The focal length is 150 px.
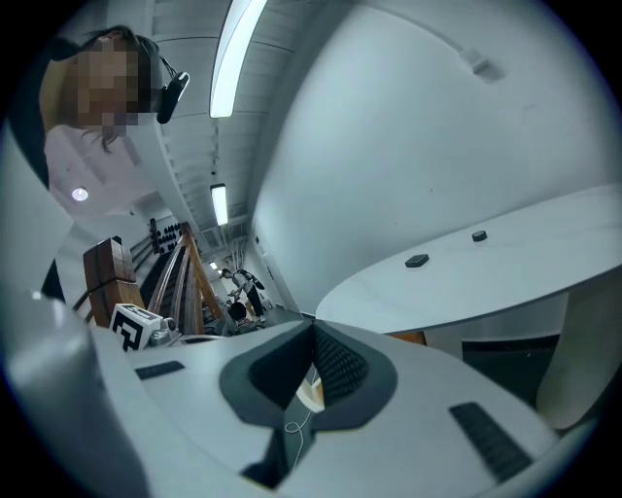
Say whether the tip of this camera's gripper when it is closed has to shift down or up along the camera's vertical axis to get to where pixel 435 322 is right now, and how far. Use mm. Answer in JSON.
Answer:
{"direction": "down", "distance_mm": 78}

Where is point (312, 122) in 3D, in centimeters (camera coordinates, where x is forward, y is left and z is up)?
(94.8, 0.4, 97.1)

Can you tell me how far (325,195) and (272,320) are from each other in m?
3.101

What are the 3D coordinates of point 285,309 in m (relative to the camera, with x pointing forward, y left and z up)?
(3.510, 0.699, -1.601)

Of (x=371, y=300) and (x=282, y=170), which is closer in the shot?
(x=371, y=300)

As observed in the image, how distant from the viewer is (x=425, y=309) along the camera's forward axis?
0.789 feet

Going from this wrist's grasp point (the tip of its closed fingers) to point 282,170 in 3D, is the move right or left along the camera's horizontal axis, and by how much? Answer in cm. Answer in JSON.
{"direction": "left", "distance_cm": 33.6}

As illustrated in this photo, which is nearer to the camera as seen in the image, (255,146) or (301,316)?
(255,146)

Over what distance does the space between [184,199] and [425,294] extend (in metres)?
2.928

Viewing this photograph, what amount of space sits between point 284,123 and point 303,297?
233.0 centimetres

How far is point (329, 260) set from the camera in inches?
55.06

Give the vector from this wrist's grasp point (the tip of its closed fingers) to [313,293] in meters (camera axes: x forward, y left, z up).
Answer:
(1.850, -0.014, -0.588)

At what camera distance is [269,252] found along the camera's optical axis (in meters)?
2.871

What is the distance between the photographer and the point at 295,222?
1.674 m

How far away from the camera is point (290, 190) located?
1547 millimetres

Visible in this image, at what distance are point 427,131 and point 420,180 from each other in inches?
9.18

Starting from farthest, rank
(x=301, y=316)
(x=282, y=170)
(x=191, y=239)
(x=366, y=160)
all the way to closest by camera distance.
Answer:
1. (x=301, y=316)
2. (x=191, y=239)
3. (x=282, y=170)
4. (x=366, y=160)

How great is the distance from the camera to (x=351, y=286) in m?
0.622

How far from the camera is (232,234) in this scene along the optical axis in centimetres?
390.9

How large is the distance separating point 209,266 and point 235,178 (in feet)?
9.787

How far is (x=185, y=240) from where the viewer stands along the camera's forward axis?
202.1 centimetres

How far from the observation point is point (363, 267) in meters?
1.079

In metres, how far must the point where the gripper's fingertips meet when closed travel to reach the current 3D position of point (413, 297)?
0.327

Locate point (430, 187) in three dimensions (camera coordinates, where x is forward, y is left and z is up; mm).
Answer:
(556, -549, 278)

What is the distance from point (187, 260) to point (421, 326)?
2254 mm

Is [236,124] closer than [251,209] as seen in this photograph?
Yes

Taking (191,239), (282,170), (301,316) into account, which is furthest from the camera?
(301,316)
